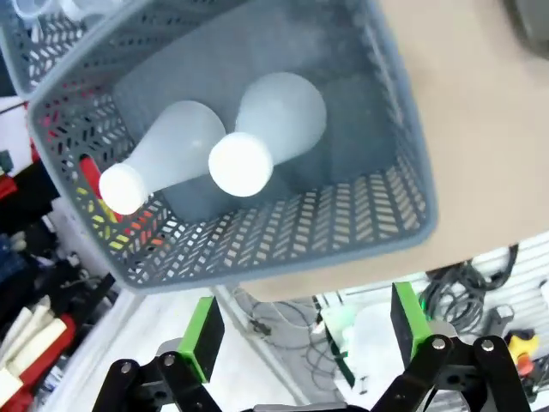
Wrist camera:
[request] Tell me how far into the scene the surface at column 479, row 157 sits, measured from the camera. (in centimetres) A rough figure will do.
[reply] 28 cm.
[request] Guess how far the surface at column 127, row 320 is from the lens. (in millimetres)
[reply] 1448 mm.
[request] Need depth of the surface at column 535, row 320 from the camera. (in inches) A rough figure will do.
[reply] 20 in.
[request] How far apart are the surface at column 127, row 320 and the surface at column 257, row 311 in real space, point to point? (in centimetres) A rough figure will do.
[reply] 78 cm.
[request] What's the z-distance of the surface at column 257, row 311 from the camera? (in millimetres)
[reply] 1835 mm.
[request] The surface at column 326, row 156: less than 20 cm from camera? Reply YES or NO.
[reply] NO.
